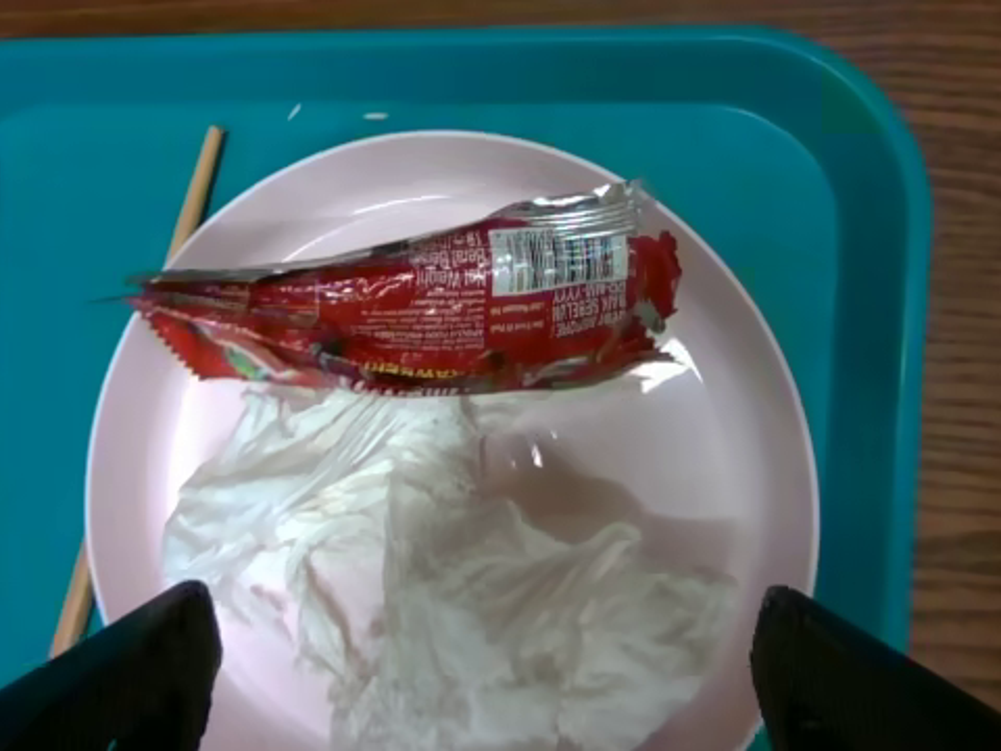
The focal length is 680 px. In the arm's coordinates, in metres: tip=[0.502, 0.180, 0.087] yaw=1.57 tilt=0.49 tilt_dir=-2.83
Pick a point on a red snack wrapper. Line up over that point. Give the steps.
Red snack wrapper: at (426, 313)
Spot straight below the gripper: (531, 526)
Offset right in the image ~ -0.022 m
Offset up in the image ~ 0.050 m
Image right, in the arm's axes = (cos(yaw), sin(yaw)) = (cos(1.57), sin(1.57)) = (0.001, 1.000)
Image up, in the arm's axes = (-sin(yaw), cos(yaw)) = (-1.000, 0.001)
Move = offset right * image right + offset up * image up = -0.022 * (0.001, 1.000) + 0.050 * (-1.000, 0.001) = (-0.050, -0.022) m
Target = tip + move = (0.502, 0.180) + (-0.050, -0.022) = (0.452, 0.158) m
Length of the move = sqrt((-0.050)**2 + (-0.022)**2) = 0.055 m
Lined up before moving (within 0.02 m)? 0.055 >= 0.02, so no
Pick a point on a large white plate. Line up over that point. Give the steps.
Large white plate: at (751, 451)
Spot straight below the gripper: (531, 526)
Offset right in the image ~ 0.053 m
Offset up in the image ~ 0.018 m
Image right, in the arm's axes = (cos(yaw), sin(yaw)) = (cos(1.57), sin(1.57)) = (0.001, 1.000)
Image up, in the arm's axes = (-sin(yaw), cos(yaw)) = (-1.000, 0.001)
Move = offset right * image right + offset up * image up = 0.053 * (0.001, 1.000) + 0.018 * (-1.000, 0.001) = (-0.018, 0.053) m
Target = tip + move = (0.502, 0.180) + (-0.018, 0.053) = (0.484, 0.233) m
Length of the move = sqrt((-0.018)**2 + 0.053**2) = 0.056 m
Lined up before moving (within 0.02 m)? 0.056 >= 0.02, so no
